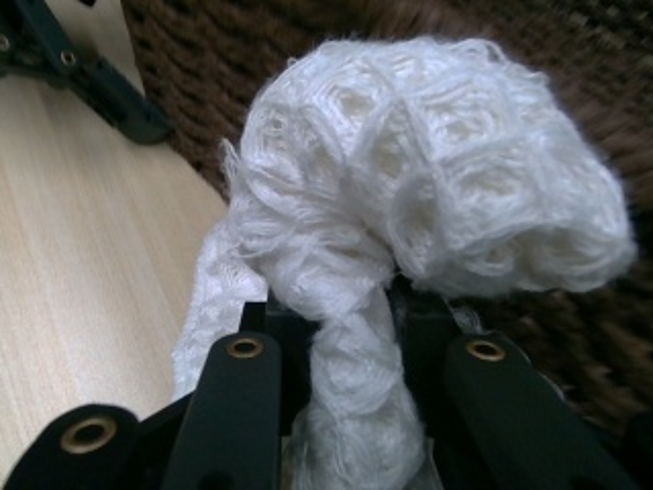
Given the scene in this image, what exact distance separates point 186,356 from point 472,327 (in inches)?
2.57

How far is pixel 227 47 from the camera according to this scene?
4.94 inches

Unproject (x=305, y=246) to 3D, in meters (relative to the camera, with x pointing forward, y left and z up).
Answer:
(0.085, 0.004, 0.000)

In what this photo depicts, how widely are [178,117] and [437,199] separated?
140 mm

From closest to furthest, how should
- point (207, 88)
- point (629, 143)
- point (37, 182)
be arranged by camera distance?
point (629, 143) → point (207, 88) → point (37, 182)

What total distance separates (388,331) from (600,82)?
25.7 centimetres

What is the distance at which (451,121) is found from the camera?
6.9cm

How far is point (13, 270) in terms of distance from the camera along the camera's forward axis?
0.16 m

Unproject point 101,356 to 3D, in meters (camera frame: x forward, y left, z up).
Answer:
(0.153, 0.081, -0.040)

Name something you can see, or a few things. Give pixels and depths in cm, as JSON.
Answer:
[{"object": "white knitted cloth", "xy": [433, 192], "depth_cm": 7.1}]

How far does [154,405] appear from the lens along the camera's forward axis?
0.15 metres

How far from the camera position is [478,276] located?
0.07 m

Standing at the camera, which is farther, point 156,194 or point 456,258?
point 156,194

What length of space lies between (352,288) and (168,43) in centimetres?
12.0

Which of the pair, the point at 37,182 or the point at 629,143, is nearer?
the point at 629,143

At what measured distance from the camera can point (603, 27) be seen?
0.29 meters

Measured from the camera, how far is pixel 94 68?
0.564 feet

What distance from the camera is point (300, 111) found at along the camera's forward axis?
77 mm
